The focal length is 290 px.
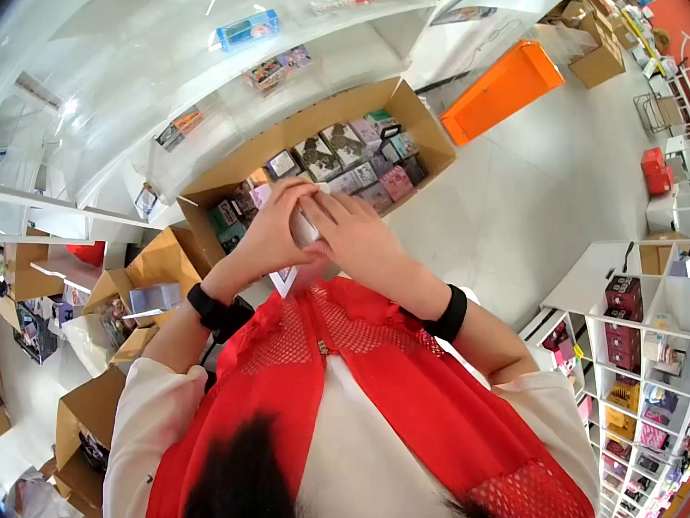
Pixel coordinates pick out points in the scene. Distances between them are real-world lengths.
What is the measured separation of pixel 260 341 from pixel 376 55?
1031 mm

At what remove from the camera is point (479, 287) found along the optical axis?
143.4 cm

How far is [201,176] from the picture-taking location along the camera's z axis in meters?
0.75

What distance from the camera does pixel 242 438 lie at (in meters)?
0.17

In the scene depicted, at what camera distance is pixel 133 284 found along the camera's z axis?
905 millimetres

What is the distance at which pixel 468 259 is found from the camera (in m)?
1.44

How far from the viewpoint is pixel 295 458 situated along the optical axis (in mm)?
161

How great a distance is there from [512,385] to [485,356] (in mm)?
74

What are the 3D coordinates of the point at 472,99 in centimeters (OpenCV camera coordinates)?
(60.7, -78.1, 112.1)

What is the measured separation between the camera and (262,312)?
0.41m

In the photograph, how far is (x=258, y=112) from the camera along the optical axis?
82.6 cm

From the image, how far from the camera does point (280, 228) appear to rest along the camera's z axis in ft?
1.07

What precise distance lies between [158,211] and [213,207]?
20.2cm

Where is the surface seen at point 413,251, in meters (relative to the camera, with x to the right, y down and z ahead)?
(0.346, -0.040, 1.414)

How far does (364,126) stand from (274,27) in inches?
22.50

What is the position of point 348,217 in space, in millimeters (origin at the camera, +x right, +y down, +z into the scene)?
(4, -47, 320)
